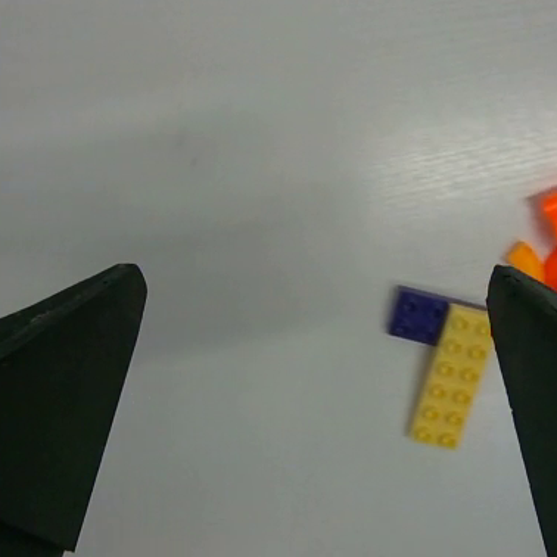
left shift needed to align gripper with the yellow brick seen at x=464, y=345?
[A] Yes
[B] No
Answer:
[B] No
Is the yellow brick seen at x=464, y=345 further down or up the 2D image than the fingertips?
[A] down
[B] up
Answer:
[A] down
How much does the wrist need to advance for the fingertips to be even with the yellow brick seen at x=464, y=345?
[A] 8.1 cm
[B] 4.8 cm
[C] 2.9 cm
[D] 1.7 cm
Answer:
[A] 8.1 cm
